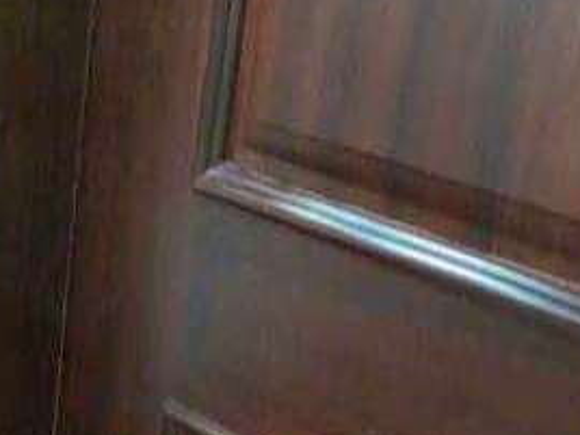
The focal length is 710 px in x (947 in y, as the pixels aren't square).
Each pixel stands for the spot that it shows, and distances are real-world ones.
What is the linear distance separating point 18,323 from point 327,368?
25.1 cm

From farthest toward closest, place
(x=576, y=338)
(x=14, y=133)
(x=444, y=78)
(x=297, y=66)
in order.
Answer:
(x=14, y=133)
(x=297, y=66)
(x=444, y=78)
(x=576, y=338)

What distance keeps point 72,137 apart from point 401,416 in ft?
1.003

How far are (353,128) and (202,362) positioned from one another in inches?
6.77

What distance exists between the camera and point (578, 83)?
381mm

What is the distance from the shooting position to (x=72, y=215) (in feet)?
1.903

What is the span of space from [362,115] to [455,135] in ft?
0.207

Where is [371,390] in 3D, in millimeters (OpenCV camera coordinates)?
(54, 83, 446)

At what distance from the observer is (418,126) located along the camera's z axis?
431 mm

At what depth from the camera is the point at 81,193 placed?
1.896ft

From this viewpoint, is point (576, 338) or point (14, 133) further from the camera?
point (14, 133)

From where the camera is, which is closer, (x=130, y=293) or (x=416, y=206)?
(x=416, y=206)

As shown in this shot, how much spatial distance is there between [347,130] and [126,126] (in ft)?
0.606

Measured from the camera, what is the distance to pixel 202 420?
0.517 m

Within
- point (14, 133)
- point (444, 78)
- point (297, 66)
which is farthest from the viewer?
point (14, 133)

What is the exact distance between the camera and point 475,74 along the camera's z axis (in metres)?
0.413

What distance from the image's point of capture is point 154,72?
21.20 inches

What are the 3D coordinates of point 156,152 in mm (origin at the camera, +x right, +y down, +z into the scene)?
(-95, -35, 538)

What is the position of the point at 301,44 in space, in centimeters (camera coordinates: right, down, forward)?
(1.0, -8.5, 47.5)

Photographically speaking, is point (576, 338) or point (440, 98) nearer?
point (576, 338)

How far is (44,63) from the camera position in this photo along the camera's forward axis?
1.781ft

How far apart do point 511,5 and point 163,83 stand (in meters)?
0.256

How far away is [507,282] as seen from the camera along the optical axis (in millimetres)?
400
